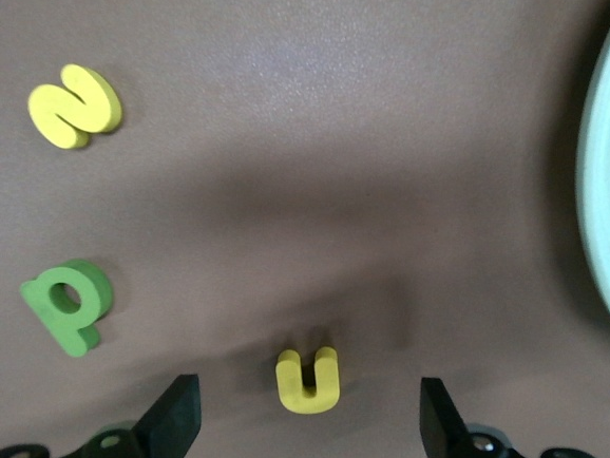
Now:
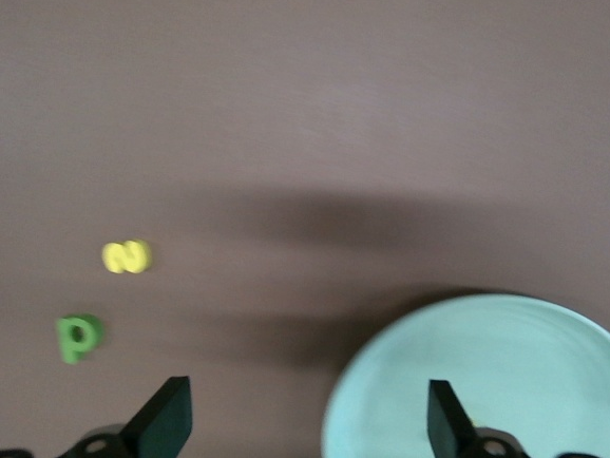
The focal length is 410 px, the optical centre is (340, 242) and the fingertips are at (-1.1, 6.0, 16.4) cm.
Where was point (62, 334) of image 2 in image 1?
[44, 305]
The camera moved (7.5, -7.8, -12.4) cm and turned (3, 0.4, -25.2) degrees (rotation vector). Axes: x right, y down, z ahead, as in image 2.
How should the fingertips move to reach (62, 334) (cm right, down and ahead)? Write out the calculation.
Match in image 1: (44, 305)
Lens distortion: small
With the camera's turn undone = (44, 305) rotated by (-3, -0.4, 25.2) degrees = (36, 193)
Shift in y = 193 - 334 = -141 px
Pixels from centre = 193 - 242 = -49 px
Depth = (focal length × move down - pixels from centre × move ahead) / shift = (410 × (-7.8) - (-49) × (-12.4)) / (-141) = (-3198 - 607.6) / (-141) = -3805.6 / (-141) = 27.0 cm
Right of the camera ≈ -18.5 cm
Down from the camera ≈ 6.1 cm
Offset = (right, down, depth) - fingertips = (-18.5, 6.1, 27.0) - (-1.1, 6.0, 16.4) = (-17.4, 0.1, 10.6) cm
Between the fingers? no
